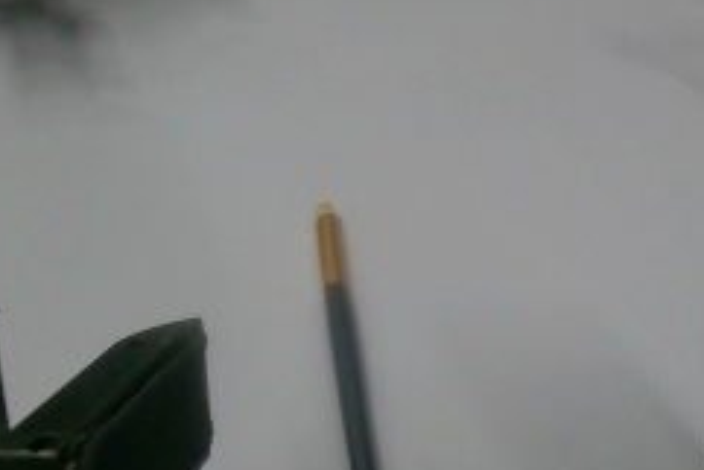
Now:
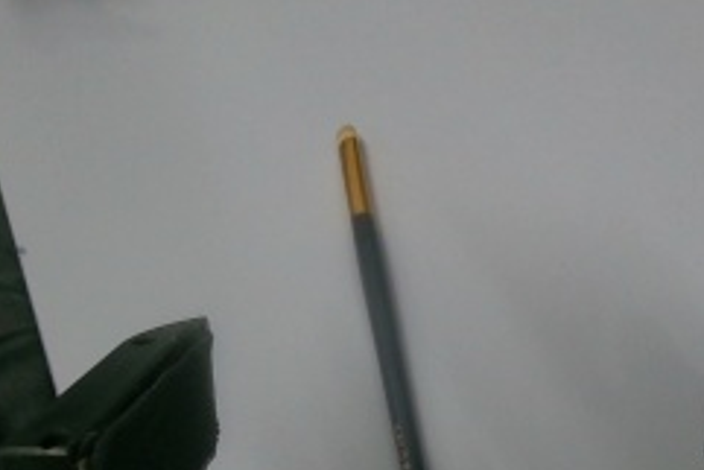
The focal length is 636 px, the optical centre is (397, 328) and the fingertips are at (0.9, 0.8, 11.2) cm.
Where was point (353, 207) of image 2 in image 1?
[327, 277]
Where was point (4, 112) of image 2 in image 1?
out of view
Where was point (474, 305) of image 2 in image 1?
[440, 372]
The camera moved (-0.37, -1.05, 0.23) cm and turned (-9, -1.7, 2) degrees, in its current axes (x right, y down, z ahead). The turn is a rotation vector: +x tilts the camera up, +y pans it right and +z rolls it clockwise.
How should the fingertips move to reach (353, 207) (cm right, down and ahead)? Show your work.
Match in image 1: (327, 277)
Lens distortion: small
With the camera's turn undone = (327, 277) rotated by (9, 1.7, -2) degrees = (341, 177)
Shift in y = 177 - 207 = -30 px
Pixels from centre = 177 - 328 = -151 px
Depth = (focal length * move down - pixels from centre * move ahead) / shift = (636 * (-1.05) - (-151) * 0.23) / (-30) = (-667.8 - (-34.73)) / (-30) = -633.07 / (-30) = 21.1 cm
Right of the camera = (x - centre x) * depth / focal length = (353 - 397) * 21.1 / 636 = -1.5 cm
Down from the camera = (y - centre y) * depth / focal length = (207 - 328) * 21.1 / 636 = -4.0 cm
From the fingertips = (right, down, depth) - fingertips = (-1.5, -4.0, 21.1) - (0.9, 0.8, 11.2) = (-2.4, -4.8, 9.9) cm
If I closed now, would that point be between the fingertips? no
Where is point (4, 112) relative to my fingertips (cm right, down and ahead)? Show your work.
Match in image 1: out of view, so can't triangulate
Depth by eye ≈ 26.8 cm
Right of the camera ≈ -16.7 cm
Down from the camera ≈ -9.2 cm
From the fingertips = (right, down, depth) - fingertips = (-16.7, -9.2, 26.8) - (0.9, 0.8, 11.2) = (-17.6, -10.0, 15.6) cm
If I closed now, would that point be between the fingertips? no
